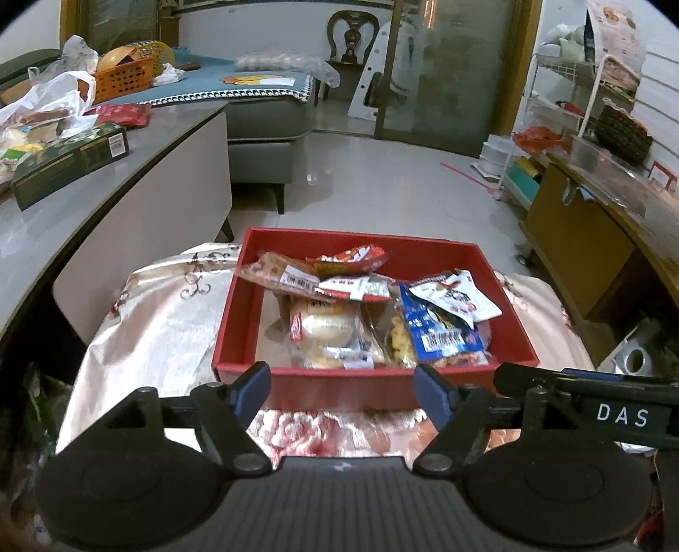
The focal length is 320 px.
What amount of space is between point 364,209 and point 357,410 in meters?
0.905

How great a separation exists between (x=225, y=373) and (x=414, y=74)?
191.4 cm

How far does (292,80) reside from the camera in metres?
0.727

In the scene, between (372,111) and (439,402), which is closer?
(439,402)

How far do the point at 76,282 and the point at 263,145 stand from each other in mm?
667

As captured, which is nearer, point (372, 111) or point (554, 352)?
point (554, 352)

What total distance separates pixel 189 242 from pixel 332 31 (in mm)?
2726

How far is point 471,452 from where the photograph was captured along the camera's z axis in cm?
6.3

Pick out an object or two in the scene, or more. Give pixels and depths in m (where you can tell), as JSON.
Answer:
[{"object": "wrapped bun", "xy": [326, 327], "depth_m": 0.266}, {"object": "dark green carton", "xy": [68, 163]}, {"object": "floral cloth", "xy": [148, 322], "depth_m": 0.305}, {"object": "blue packet", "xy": [441, 327], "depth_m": 0.282}, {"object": "red wrapper", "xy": [348, 259], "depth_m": 0.300}, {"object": "grey table", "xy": [85, 221], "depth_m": 0.242}]

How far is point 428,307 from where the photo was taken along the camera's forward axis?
11.81 inches

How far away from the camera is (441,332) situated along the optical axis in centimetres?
27.9

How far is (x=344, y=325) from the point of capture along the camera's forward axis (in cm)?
26.9

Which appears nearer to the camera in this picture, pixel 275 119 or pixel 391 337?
pixel 391 337

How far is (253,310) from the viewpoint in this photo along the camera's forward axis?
339 mm

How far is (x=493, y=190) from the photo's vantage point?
1376 millimetres

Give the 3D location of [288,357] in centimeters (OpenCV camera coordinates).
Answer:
(-5.3, 6.2, 30.7)

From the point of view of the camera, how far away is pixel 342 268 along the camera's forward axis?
0.291 m

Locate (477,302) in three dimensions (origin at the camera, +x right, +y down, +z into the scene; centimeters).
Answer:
(13.6, 0.8, 29.5)
